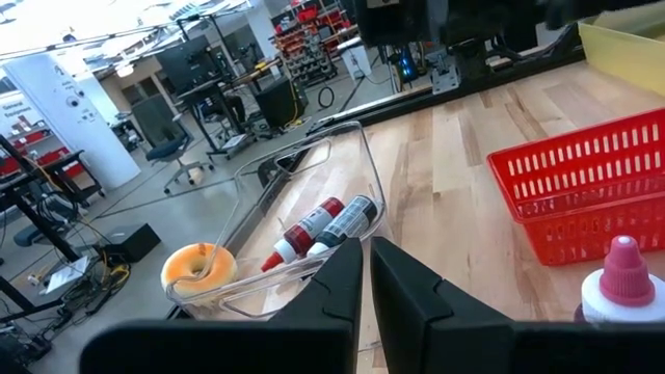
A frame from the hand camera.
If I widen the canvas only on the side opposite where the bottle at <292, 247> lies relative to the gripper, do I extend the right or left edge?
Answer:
right
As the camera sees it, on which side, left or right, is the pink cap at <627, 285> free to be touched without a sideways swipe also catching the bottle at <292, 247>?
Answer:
right
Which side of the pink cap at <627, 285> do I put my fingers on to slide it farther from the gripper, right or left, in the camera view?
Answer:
left
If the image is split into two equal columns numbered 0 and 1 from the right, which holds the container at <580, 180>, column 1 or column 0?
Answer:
column 0
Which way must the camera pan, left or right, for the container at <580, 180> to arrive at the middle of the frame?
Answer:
right
